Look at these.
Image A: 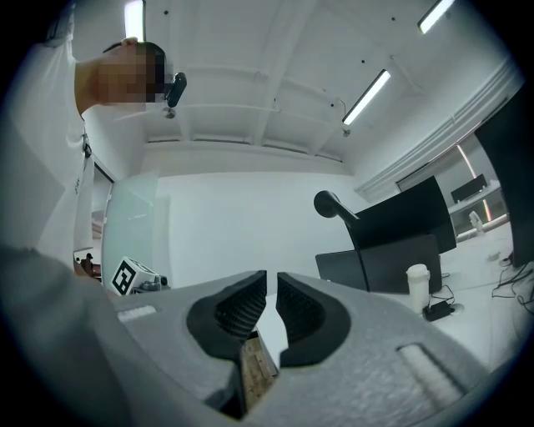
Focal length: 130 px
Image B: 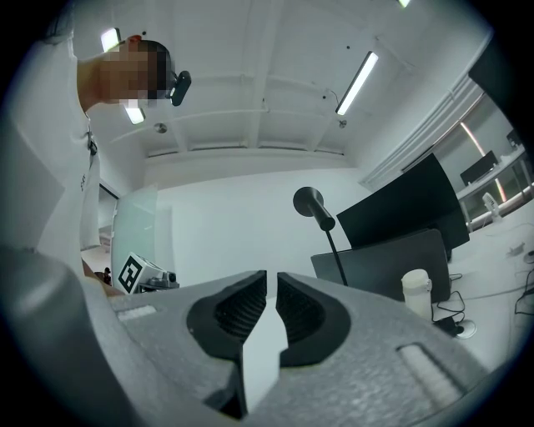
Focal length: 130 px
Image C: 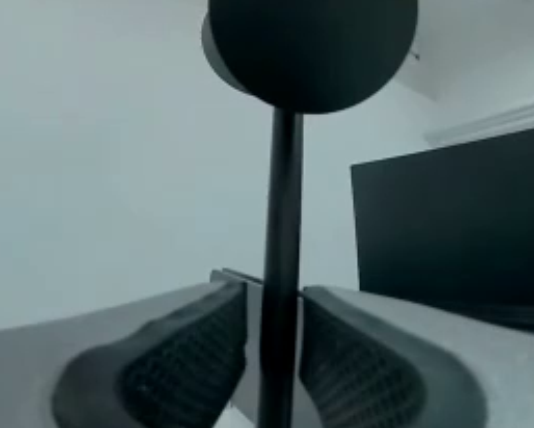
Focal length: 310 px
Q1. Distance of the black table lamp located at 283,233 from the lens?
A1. 0.12 metres

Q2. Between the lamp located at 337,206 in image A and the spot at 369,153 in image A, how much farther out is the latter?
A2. 2.05 metres

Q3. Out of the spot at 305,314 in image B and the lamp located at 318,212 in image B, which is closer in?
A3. The spot at 305,314 in image B

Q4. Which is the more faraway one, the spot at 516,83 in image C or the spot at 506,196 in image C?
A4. The spot at 516,83 in image C

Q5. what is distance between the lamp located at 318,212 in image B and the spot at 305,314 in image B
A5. 0.34 metres

